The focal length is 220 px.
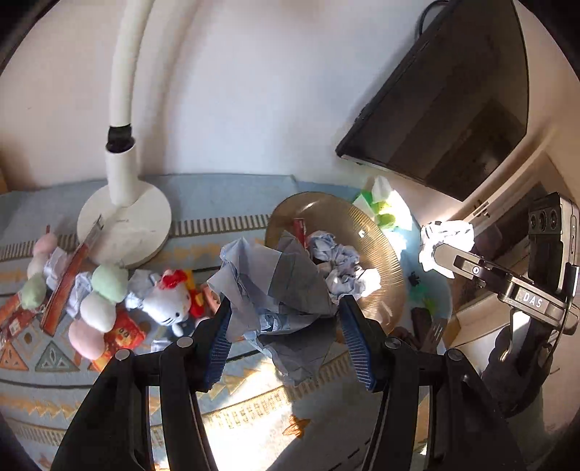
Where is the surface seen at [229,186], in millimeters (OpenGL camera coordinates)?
(-108, 103, -395)

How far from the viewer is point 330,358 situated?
306 mm

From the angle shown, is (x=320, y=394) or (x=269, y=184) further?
(x=269, y=184)

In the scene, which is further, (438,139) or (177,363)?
(438,139)

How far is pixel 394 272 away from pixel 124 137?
1.543ft

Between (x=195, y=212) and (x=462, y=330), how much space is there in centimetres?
274.1

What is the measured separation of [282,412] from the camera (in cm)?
23.1

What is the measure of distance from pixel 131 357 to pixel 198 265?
0.805ft

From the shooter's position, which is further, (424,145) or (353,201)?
(353,201)

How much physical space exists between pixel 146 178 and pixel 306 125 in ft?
0.990

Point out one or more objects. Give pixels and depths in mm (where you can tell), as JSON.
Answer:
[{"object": "cat doll", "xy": [170, 303], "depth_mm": 197}, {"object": "long red box", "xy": [69, 283]}, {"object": "crumpled blue-grey paper wad", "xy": [276, 286]}, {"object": "ribbed golden bowl", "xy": [384, 250], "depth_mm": 399}]

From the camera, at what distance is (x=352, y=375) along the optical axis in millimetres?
303

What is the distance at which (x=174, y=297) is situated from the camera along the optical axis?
0.201m

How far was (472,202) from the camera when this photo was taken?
1222 mm

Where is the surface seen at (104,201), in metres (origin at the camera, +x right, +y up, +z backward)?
(-0.278, 0.061, -0.249)

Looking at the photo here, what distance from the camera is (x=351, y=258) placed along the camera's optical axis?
372mm

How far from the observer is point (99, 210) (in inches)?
9.46

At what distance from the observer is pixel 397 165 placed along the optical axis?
39.2 centimetres
